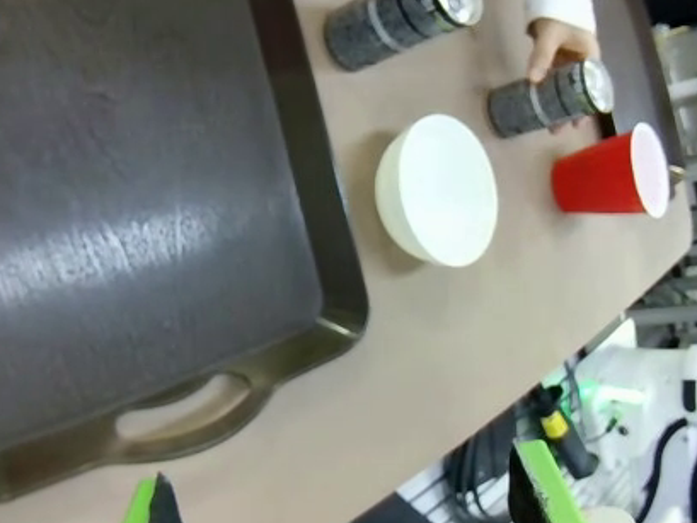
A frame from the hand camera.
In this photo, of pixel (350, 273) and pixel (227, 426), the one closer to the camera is pixel (227, 426).
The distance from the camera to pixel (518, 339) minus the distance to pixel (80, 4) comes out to twenty-four centimetres.
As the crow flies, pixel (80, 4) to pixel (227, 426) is twenty-seven centimetres.
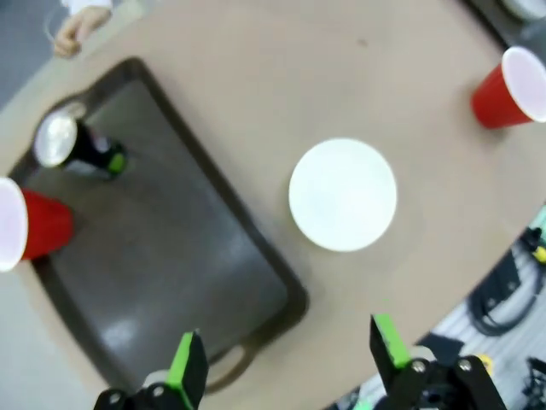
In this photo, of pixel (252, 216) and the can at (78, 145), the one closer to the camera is the can at (78, 145).
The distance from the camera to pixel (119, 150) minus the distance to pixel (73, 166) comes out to six centimetres.
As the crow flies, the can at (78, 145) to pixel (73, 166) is three centimetres.
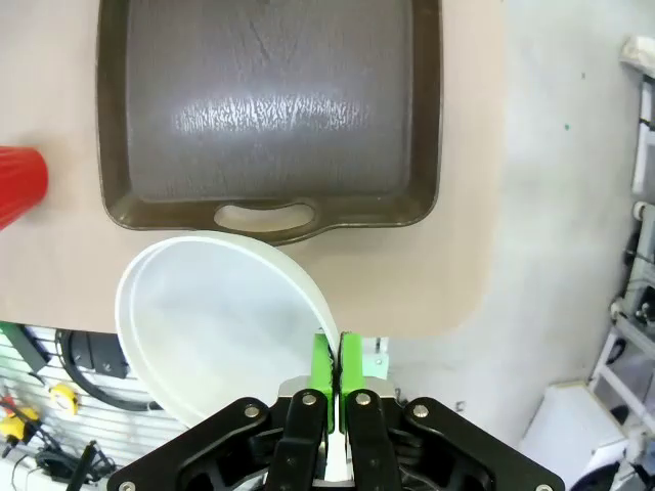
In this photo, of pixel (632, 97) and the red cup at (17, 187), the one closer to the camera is the red cup at (17, 187).
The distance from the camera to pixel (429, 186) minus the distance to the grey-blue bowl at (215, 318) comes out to twelve centimetres.
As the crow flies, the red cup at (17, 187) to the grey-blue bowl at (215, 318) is twenty-six centimetres.
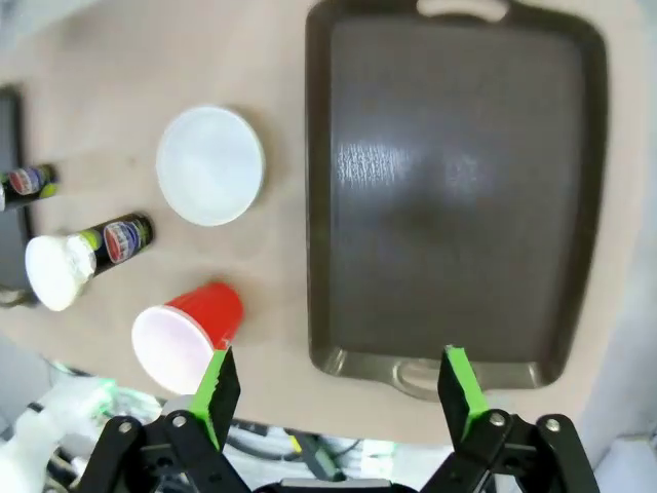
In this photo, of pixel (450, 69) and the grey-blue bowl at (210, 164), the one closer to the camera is pixel (450, 69).
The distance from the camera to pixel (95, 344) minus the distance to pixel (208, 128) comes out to fifteen centimetres.
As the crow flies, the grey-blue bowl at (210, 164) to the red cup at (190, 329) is eighteen centimetres.
